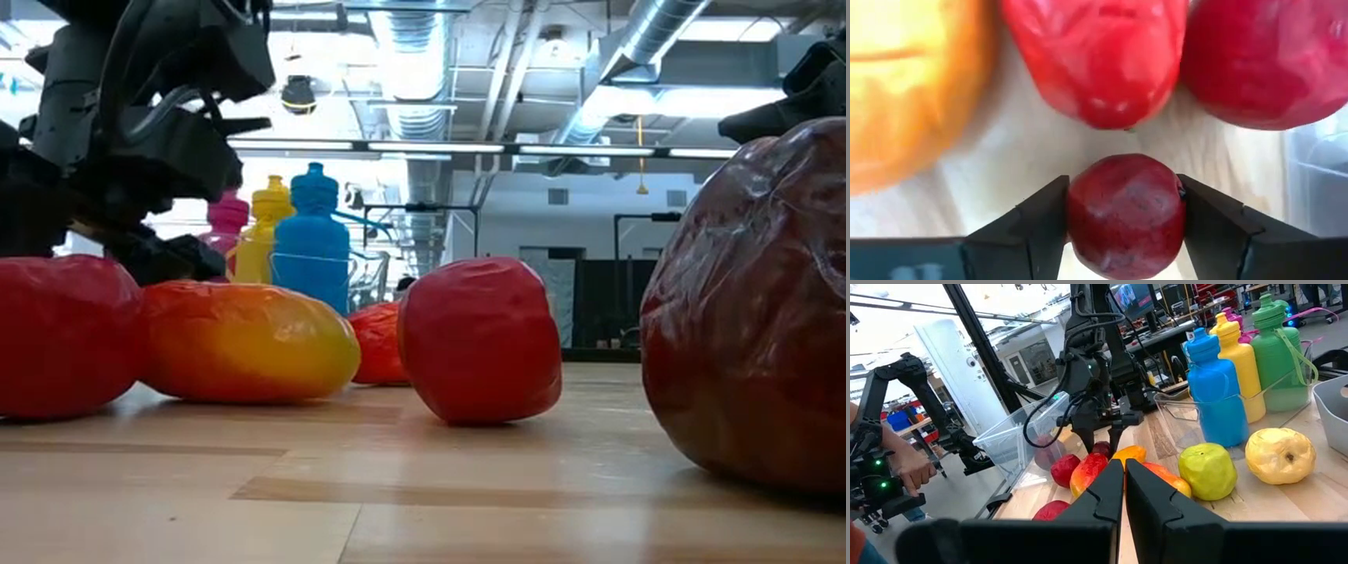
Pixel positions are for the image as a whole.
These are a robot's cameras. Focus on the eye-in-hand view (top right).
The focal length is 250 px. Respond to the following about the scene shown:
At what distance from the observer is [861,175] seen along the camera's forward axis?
0.233 feet

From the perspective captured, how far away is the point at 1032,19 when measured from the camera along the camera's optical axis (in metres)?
0.07

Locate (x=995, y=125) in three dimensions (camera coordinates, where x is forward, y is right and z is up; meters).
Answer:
(0.111, -0.047, 0.008)

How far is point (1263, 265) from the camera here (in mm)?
56

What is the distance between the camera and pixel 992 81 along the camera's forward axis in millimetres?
109

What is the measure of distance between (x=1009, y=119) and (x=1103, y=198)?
58 millimetres

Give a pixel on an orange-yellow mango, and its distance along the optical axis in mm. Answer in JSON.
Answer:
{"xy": [913, 85], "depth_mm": 66}

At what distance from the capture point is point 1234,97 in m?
0.09

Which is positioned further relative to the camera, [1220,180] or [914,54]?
[1220,180]

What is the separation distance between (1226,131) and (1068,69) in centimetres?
10.5

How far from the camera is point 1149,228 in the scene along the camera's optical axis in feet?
0.27

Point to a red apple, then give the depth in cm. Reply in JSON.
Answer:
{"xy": [1267, 63], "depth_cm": 8.1}

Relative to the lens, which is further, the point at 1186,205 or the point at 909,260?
the point at 1186,205

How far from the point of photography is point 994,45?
9.0 cm

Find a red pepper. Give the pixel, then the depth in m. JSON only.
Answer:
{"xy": [1099, 58], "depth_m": 0.071}

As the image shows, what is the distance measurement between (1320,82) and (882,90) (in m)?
0.13

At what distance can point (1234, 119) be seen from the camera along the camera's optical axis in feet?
0.32

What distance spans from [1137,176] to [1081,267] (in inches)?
2.68

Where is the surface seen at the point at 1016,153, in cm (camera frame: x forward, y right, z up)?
(11.5, -3.8, -0.5)

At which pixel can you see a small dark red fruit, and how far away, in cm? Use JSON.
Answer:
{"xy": [1126, 214], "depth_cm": 8.4}

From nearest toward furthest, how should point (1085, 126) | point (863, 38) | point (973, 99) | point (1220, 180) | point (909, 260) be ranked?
1. point (909, 260)
2. point (863, 38)
3. point (973, 99)
4. point (1085, 126)
5. point (1220, 180)
